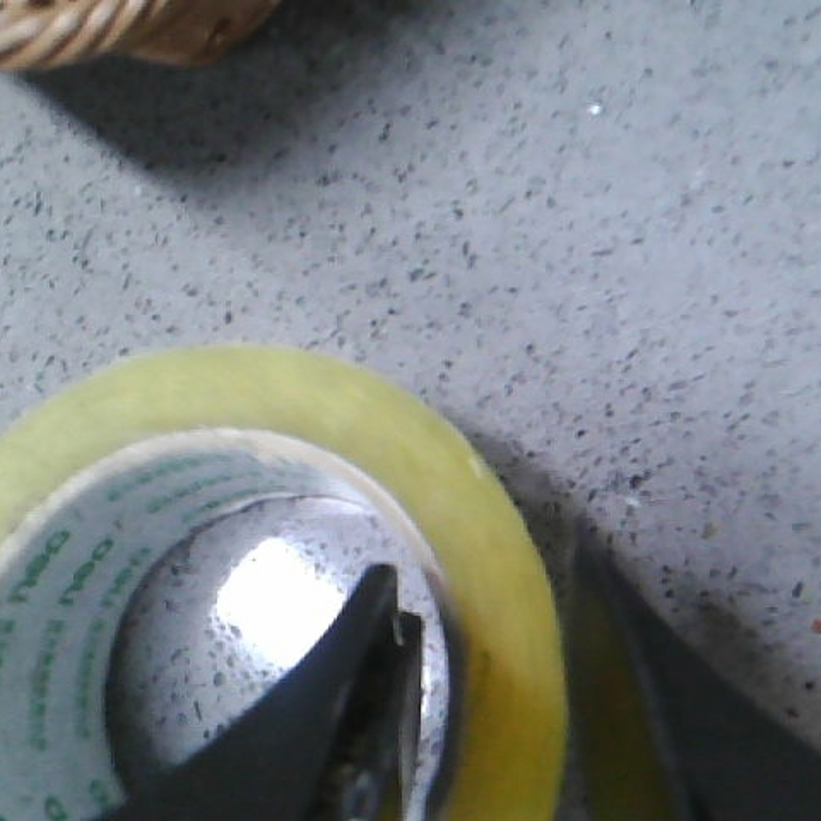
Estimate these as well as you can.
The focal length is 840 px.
Approach-axis distance from fingertips to the brown wicker basket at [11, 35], please. (Unit: inches) Answer in JSON.
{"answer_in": 2.1}
Give the two-axis move, ignoring depth, that centers the gripper on the brown wicker basket. (Unit: inches) Answer in JSON. Use signs: + is right and down.
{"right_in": -3.1, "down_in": -3.0}
